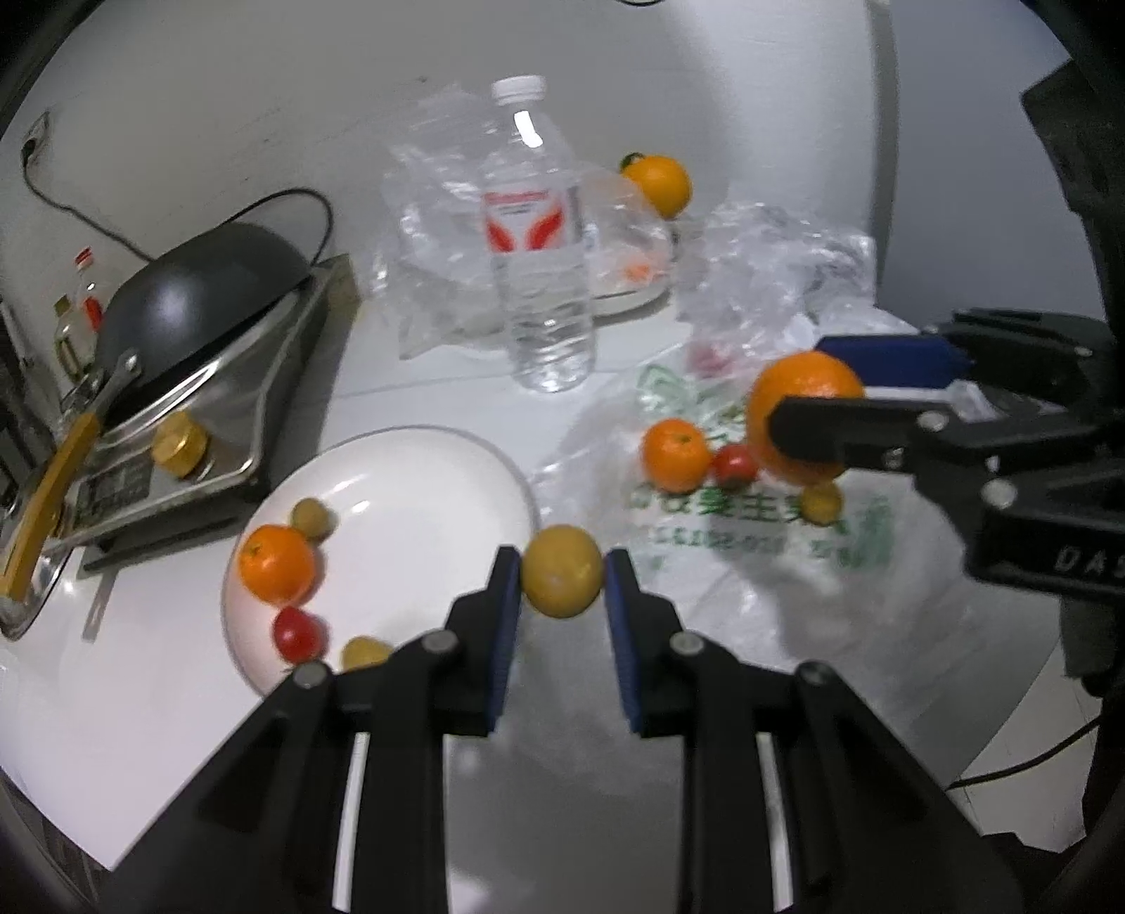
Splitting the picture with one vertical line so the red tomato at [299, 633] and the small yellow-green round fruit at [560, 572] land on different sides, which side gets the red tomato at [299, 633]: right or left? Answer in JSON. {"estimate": "left"}
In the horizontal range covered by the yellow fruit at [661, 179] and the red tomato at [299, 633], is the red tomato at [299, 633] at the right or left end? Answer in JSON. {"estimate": "left"}
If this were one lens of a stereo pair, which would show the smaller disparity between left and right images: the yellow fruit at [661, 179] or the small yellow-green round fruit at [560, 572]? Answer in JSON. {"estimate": "the yellow fruit"}
